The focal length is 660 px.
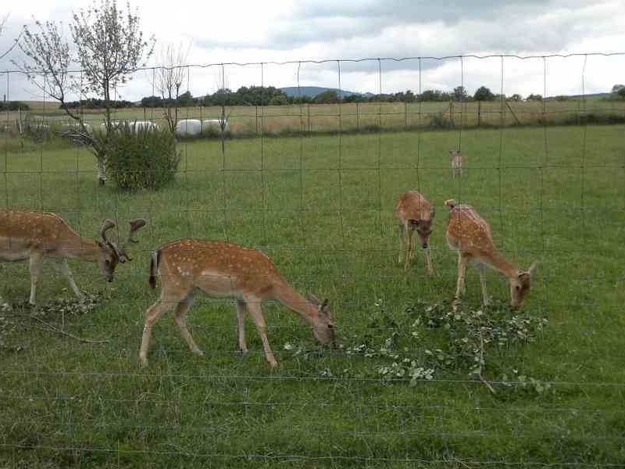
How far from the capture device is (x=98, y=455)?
4730mm

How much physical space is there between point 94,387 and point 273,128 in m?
4.11

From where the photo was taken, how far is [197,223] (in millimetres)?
11453

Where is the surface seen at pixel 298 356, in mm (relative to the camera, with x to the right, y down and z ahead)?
(-128, 1154, 6254)

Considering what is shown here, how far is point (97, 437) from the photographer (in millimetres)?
4889

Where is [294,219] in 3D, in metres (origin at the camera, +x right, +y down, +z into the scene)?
(-0.31, -0.26, 11.39)

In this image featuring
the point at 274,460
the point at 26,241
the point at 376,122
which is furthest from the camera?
the point at 26,241

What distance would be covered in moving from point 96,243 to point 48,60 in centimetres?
1573

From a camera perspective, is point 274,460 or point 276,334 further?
point 276,334

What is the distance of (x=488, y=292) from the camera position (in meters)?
8.42

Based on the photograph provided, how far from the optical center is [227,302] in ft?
26.3

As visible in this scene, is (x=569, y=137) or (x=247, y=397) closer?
(x=247, y=397)

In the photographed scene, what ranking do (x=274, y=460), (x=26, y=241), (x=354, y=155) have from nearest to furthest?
(x=274, y=460) < (x=26, y=241) < (x=354, y=155)

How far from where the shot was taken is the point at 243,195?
46.8 ft

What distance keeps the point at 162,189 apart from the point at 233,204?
337cm

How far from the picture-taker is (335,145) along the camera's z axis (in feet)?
50.7

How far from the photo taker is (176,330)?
7.16 metres

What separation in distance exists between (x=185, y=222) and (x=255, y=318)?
18.8 ft

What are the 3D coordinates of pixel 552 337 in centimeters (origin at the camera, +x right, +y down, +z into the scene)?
(234, 100, 627)

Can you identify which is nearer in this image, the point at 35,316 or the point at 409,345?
the point at 409,345

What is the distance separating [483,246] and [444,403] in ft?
10.6

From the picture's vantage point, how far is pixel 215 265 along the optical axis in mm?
6495

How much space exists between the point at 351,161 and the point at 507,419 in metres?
14.9
